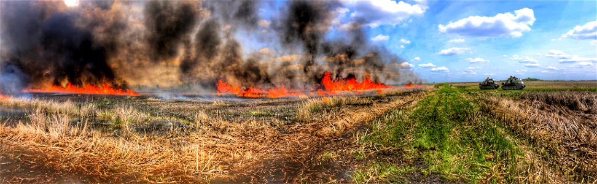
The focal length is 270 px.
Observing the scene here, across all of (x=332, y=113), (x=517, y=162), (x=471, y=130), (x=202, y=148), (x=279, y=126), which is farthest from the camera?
(x=332, y=113)

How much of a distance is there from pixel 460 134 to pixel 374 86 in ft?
206

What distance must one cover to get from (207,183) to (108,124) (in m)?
10.1

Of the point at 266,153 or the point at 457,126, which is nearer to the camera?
the point at 266,153

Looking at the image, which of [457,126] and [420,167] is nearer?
[420,167]

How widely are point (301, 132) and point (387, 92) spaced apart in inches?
1439

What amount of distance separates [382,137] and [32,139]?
41.1ft

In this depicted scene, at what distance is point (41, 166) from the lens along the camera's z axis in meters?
7.56

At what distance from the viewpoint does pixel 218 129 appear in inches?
460

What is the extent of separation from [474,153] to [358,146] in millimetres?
3243

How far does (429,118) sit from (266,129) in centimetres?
767

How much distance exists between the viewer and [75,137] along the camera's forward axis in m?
9.62

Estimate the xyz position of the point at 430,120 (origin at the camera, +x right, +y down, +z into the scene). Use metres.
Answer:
(6.04, 1.30, 12.23)

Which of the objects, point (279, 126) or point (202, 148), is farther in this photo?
point (279, 126)

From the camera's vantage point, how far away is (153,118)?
15312 mm

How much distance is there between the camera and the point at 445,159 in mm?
7238

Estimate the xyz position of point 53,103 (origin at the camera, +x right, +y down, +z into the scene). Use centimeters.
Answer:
(-1811, 88, 1980)

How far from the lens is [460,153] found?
7.73 m

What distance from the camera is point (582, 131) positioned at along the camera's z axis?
30.7 ft

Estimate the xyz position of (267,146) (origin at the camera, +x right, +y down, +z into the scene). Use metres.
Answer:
(-1.07, 1.91, 9.30)

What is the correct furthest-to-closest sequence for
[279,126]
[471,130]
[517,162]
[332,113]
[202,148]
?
[332,113] > [279,126] > [471,130] > [202,148] > [517,162]

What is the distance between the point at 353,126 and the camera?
11.5 meters

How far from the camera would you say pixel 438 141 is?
28.9 feet
